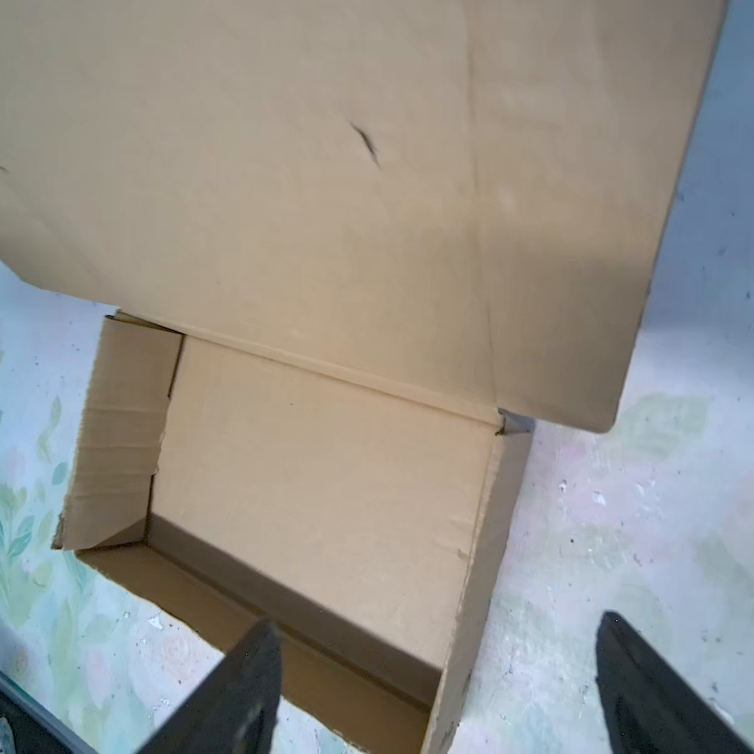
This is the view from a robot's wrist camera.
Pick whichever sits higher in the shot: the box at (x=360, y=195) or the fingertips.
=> the box at (x=360, y=195)
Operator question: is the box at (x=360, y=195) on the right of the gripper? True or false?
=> false
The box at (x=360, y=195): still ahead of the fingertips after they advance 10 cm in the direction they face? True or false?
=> false
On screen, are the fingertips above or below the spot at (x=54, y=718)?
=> above
